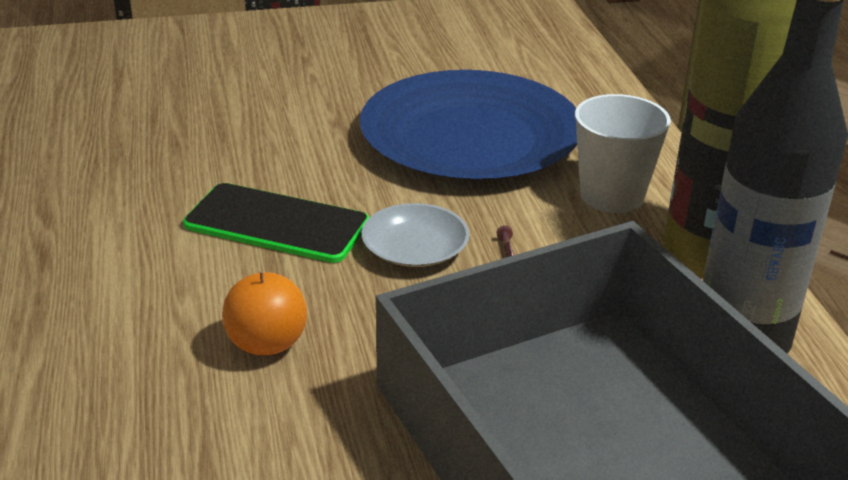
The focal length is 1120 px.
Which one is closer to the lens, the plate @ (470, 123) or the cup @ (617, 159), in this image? The cup.
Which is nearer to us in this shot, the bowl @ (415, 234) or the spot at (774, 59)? The spot at (774, 59).
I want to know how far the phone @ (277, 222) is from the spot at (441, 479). 12.8 in.
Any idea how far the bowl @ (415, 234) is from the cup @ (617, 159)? 7.4 in.
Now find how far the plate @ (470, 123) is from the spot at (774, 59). 15.3 in.
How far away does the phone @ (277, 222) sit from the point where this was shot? 38.8 in.
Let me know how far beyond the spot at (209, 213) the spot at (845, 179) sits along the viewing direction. 53.0 in.
